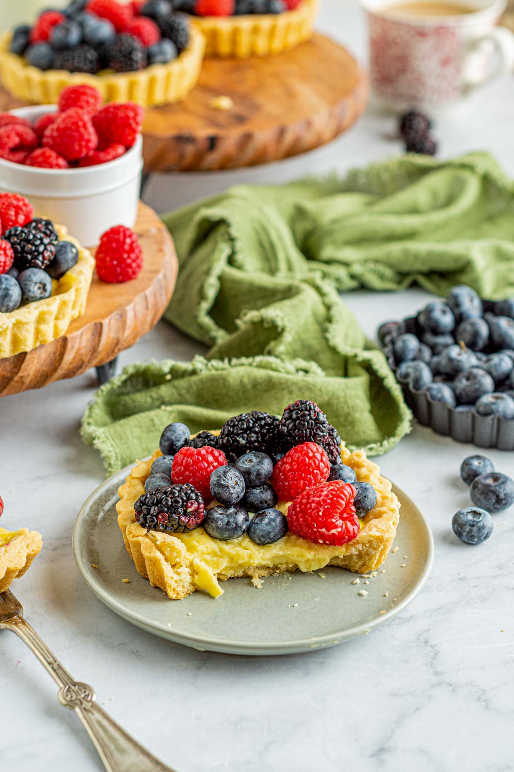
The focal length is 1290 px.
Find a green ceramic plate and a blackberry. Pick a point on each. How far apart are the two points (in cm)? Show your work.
Green ceramic plate: at (243, 603), depth ≈ 52.8 cm
Blackberry: at (170, 509), depth ≈ 52.3 cm
Offset across the image ≈ 4.9 cm
Depth offset = 52.8 − 52.3 = 0.5 cm
Straight-line distance = √(offset across the image² + depth offset²) = √(4.9² + 0.5²) = 4.9 cm
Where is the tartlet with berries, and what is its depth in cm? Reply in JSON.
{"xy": [255, 504], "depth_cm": 53.7}
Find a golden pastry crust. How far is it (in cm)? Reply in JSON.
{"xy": [241, 553], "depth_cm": 52.9}
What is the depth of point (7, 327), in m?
0.578
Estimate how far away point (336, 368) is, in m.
0.687
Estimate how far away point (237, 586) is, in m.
0.537
